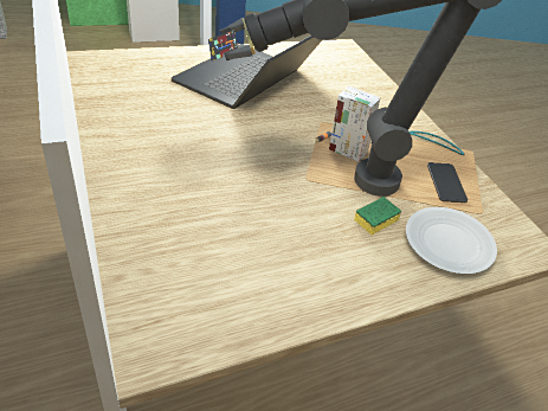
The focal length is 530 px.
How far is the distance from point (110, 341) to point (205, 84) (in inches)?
32.58

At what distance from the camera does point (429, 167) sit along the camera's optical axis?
1296mm

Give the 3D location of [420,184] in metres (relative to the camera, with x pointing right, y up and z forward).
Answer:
(0.361, 0.053, 1.254)

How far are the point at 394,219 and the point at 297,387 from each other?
0.81 meters

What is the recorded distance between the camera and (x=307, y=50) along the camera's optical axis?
1.50m

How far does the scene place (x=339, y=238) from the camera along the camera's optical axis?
1096 millimetres

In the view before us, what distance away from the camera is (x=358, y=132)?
125.3cm

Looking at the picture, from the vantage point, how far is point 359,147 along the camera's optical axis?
4.188 ft

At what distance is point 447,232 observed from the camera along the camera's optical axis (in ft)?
3.70

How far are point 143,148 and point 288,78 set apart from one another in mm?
536

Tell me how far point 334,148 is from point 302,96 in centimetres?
27.8

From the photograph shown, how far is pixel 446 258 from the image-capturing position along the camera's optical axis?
1.07 meters

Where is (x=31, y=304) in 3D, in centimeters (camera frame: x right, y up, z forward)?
(-79.4, -32.5, 188.2)

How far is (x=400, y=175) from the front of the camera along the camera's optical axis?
3.984 feet

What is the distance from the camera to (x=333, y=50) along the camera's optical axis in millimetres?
1780

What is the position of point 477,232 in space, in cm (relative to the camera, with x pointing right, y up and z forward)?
(45.2, -6.0, 112.4)
